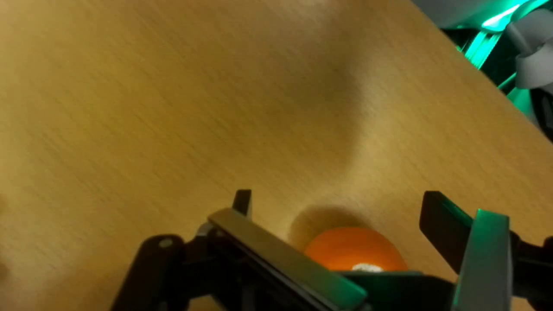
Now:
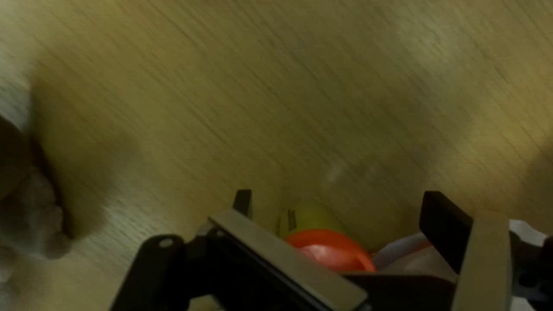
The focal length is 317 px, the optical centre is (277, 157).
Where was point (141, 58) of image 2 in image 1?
[14, 210]
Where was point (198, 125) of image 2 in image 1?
[56, 254]
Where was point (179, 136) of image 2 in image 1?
[41, 263]
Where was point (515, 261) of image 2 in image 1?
on the gripper
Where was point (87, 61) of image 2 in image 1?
out of view
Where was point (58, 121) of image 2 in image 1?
out of view
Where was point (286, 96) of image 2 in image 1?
[119, 234]
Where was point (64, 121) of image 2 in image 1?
out of view
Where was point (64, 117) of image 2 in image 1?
out of view
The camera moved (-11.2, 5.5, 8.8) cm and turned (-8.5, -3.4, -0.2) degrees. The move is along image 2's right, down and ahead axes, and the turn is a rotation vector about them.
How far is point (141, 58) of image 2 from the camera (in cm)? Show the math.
Same point in image 1: (14, 210)
Lens distortion: small
Corrected for the turn = (14, 210) rotated by (8.5, 3.4, 0.2) degrees = (47, 160)
Shift in y = 160 − 58 = 102 px
Pixels from centre = 160 − 157 = 3 px
Depth = (focal length × move down − pixels from centre × move ahead) / shift = (317 × 5.5 − 3 × 8.8) / 102 = (1743.5 − 26.4) / 102 = 1717.1 / 102 = 16.8 cm
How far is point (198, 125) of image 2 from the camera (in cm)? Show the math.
Same point in image 1: (56, 254)
Lens distortion: small
Corrected for the turn = (56, 254) rotated by (8.5, 3.4, 0.2) degrees = (89, 201)
Shift in x = 89 − 198 = -109 px
Pixels from centre = 89 − 277 = -188 px
Depth = (focal length × move right − pixels from centre × move ahead) / shift = (317 × (-11.2) − (-188) × 8.8) / (-109) = (-3550.4 − (-1654.4)) / (-109) = -1896 / (-109) = 17.4 cm
